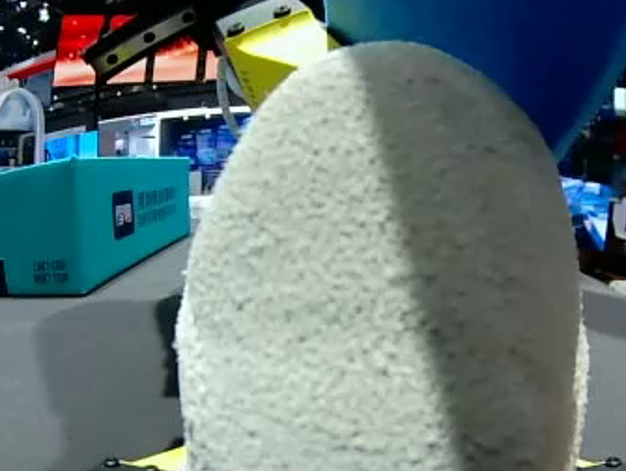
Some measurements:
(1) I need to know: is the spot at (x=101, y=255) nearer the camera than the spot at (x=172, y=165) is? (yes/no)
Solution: yes
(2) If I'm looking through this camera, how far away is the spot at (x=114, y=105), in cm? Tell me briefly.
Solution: Roughly 500.5 cm from the viewpoint.
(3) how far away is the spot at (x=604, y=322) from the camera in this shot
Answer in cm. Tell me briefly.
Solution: The spot at (x=604, y=322) sits about 28.4 cm away.
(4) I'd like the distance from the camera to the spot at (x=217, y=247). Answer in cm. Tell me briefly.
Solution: Maybe 5.0 cm.
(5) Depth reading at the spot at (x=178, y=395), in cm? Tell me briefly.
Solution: The depth is 19.6 cm.
